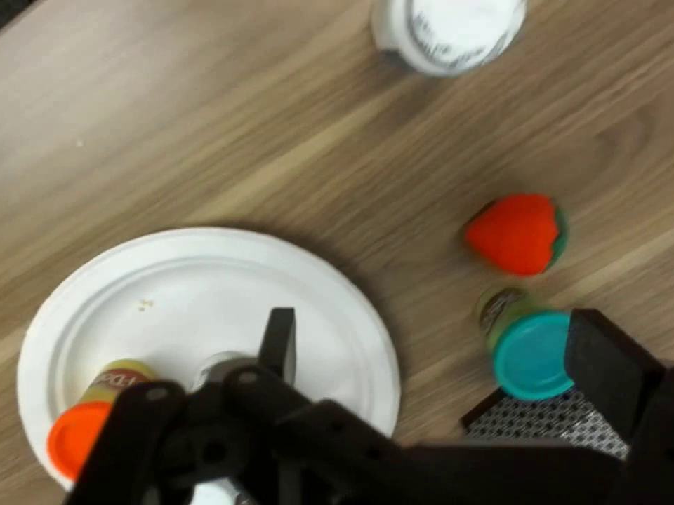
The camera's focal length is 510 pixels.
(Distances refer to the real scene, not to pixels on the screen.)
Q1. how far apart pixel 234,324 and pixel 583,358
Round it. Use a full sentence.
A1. Measured in 3D, the distance from pixel 234,324 to pixel 583,358 is 0.21m.

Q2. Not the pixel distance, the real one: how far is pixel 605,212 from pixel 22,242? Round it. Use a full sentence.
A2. distance from pixel 605,212 to pixel 22,242 is roughly 0.33m

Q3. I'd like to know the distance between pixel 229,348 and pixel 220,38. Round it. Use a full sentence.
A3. Measured in 3D, the distance from pixel 229,348 to pixel 220,38 is 0.17m.

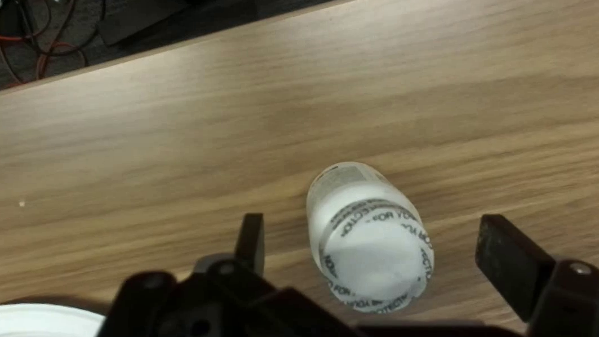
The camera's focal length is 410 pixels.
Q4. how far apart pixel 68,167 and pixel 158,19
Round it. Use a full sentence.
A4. Measured in 3D, the distance from pixel 68,167 to pixel 158,19 is 1.09m.

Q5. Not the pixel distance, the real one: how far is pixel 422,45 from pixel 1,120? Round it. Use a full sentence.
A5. distance from pixel 422,45 to pixel 1,120 is roughly 0.22m

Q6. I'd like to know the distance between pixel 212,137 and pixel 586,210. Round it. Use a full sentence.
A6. Measured in 3D, the distance from pixel 212,137 to pixel 586,210 is 0.21m.

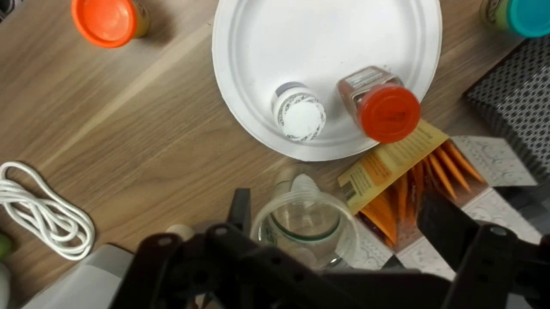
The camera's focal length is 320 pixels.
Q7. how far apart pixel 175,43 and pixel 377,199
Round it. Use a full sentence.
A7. Measured in 3D, the distance from pixel 175,43 to pixel 377,199 is 0.26m.

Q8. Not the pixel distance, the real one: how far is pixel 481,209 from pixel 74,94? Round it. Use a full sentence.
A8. distance from pixel 481,209 to pixel 74,94 is roughly 0.43m

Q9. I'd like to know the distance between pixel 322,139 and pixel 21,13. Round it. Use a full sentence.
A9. Measured in 3D, the distance from pixel 322,139 to pixel 21,13 is 0.33m.

